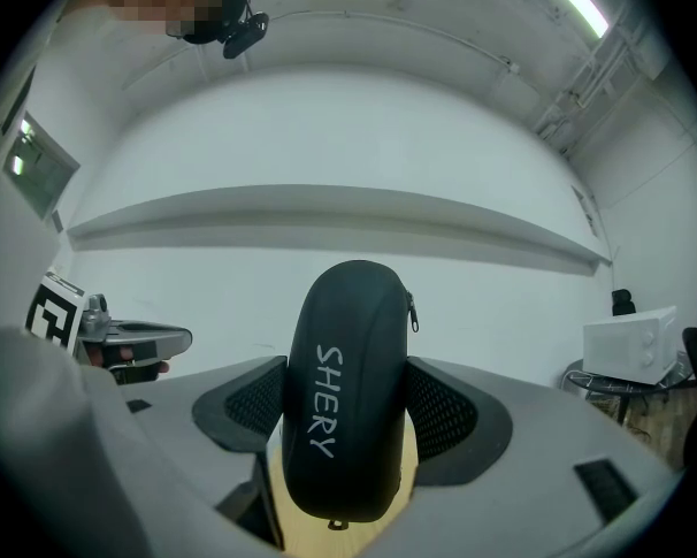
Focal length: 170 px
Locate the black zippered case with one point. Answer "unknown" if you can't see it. (346,392)
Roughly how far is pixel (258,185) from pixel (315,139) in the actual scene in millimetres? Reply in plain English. Pixel (258,185) and pixel (315,139) are 271 mm apart.
